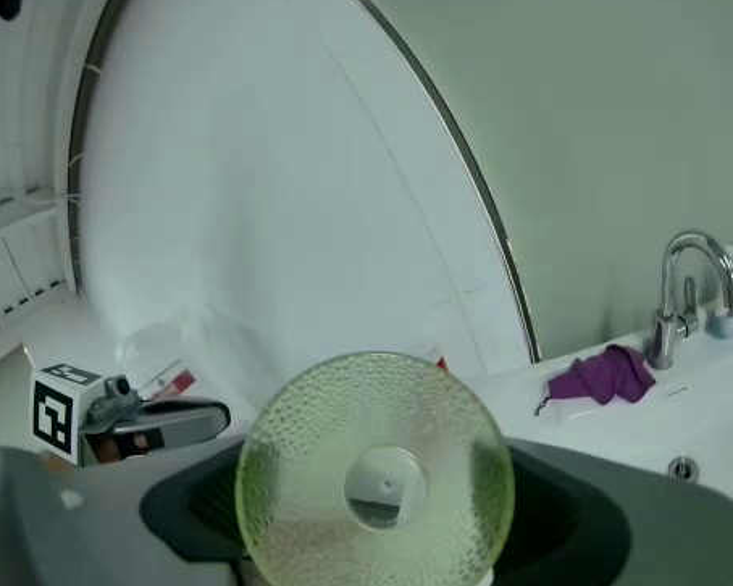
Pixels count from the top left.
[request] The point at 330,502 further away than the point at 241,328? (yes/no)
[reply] no
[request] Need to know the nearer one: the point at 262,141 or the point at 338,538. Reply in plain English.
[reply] Weighing the point at 262,141 against the point at 338,538 for camera distance, the nearer is the point at 338,538.
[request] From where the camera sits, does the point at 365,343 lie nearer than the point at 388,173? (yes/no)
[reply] no
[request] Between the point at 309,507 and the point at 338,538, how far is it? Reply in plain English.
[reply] The distance separating the point at 338,538 and the point at 309,507 is roughly 2.0 cm.
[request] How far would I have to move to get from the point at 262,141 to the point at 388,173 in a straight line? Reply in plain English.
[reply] The actual distance between the point at 262,141 and the point at 388,173 is close to 30.2 cm.
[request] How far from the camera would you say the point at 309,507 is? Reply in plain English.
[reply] From where the picture was taken, the point at 309,507 is about 7.8 cm away.
